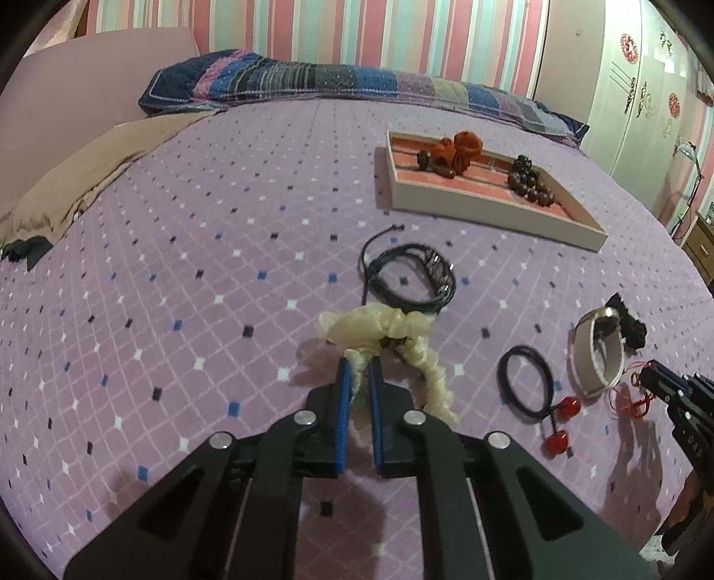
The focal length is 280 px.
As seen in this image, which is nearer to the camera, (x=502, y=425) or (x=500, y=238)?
(x=502, y=425)

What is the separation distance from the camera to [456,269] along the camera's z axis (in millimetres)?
224

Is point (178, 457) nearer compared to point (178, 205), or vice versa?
point (178, 457)

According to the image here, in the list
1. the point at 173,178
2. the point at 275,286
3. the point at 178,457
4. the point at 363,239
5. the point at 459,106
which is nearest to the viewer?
the point at 178,457

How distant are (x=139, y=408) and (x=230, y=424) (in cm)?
6.6

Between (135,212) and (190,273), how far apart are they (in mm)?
195

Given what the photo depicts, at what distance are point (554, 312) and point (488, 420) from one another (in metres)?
0.131

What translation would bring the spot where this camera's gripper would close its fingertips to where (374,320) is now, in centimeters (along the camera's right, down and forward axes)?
(0.9, -2.1, 0.5)

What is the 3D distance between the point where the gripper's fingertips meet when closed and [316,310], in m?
0.063

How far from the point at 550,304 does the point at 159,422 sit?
31.1 centimetres

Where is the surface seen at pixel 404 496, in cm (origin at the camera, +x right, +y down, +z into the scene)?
(2.4, 10.3, 11.0)

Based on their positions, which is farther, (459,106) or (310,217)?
(459,106)

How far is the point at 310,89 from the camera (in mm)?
842

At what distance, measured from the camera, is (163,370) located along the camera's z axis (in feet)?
0.450

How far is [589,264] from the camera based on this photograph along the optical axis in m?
0.263

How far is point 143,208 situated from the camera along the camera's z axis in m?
0.275

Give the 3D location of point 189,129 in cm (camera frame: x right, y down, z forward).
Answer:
(-46.3, -45.0, 55.5)

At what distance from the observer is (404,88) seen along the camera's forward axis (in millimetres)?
872

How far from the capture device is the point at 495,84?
4.194 feet

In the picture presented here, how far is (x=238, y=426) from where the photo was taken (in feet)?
0.409

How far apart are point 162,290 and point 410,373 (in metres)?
0.195

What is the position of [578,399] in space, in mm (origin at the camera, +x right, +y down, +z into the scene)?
(166, 80, 144)

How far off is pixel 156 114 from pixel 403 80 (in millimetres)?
1013

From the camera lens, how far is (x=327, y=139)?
472 millimetres

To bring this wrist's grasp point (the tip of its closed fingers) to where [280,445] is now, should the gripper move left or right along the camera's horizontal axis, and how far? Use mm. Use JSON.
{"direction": "left", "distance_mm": 20}

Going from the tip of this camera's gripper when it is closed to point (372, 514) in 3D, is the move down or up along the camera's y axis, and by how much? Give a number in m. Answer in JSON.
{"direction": "down", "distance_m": 0.074}

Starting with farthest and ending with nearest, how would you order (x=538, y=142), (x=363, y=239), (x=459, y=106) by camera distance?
1. (x=459, y=106)
2. (x=538, y=142)
3. (x=363, y=239)
